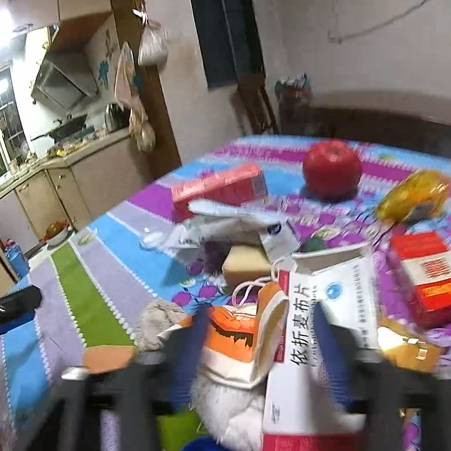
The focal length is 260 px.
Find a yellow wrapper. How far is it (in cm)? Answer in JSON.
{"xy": [415, 196], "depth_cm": 27.3}
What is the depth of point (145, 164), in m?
1.63
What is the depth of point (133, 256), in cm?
32.5
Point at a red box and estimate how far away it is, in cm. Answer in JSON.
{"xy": [218, 187], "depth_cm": 36.1}
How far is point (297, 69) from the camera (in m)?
1.99
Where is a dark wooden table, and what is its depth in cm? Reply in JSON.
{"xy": [387, 118], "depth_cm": 84.7}
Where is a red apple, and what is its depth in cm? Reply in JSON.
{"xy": [332, 168], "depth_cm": 32.5}
